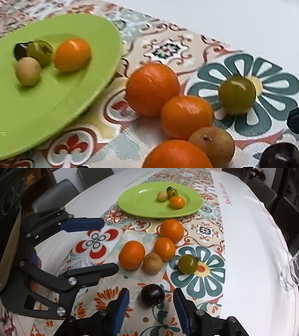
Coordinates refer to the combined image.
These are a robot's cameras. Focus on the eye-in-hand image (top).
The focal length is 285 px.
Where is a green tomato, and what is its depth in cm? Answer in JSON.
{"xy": [237, 95], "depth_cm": 19.2}
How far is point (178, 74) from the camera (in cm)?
25.0
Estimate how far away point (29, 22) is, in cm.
39.9
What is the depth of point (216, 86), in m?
0.230
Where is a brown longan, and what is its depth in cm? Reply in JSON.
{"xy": [212, 149], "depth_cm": 16.1}
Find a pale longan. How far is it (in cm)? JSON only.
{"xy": [28, 71], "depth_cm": 25.3}
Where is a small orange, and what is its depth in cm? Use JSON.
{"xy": [72, 54], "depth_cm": 25.5}
